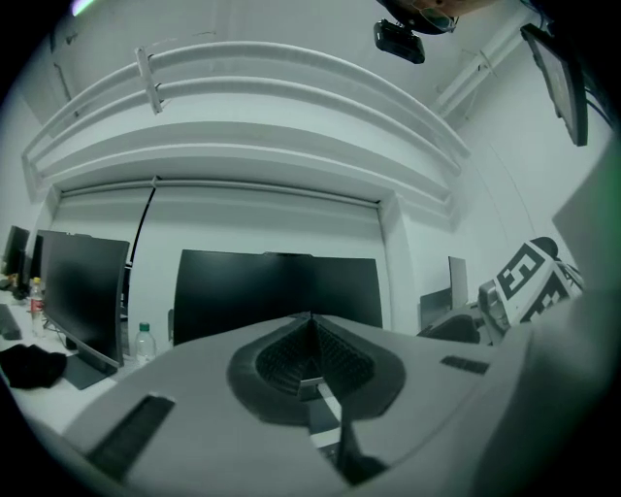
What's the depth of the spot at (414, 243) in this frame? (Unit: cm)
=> Around 92 centimeters.
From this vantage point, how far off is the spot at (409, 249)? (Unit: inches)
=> I'd estimate 35 inches.
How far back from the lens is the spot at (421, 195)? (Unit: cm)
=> About 118 centimeters from the camera.
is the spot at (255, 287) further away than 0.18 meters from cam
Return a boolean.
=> True
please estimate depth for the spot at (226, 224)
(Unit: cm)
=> Somewhere near 79 centimeters.
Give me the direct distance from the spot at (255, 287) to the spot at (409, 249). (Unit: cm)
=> I'd say 98 centimeters.
